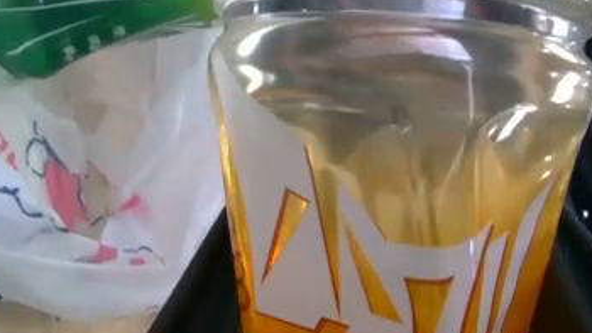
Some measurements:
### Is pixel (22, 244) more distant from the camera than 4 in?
yes

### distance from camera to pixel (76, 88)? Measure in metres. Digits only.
0.378

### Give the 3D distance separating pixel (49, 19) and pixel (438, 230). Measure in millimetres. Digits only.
247

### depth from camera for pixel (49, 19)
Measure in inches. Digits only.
10.7

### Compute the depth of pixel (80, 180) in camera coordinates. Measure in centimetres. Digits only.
35.4

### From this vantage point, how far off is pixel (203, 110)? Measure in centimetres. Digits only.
38.3

